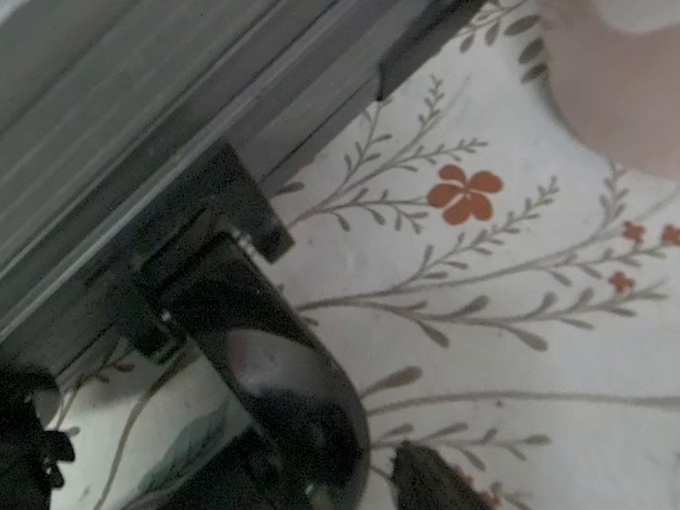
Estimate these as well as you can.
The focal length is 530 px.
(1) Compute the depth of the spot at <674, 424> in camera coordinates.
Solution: 0.126 meters from the camera.
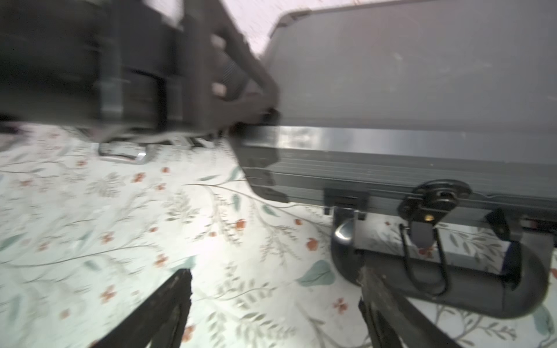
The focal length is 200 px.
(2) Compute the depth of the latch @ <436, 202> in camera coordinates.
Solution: 0.133 meters from the camera.
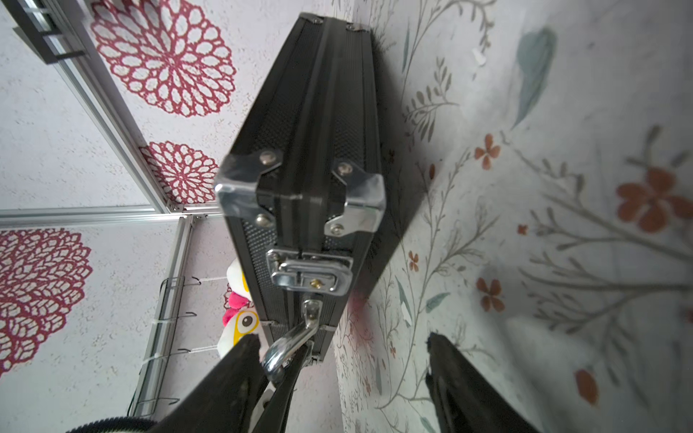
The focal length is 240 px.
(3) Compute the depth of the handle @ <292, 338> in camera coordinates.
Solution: 0.178 meters from the camera.
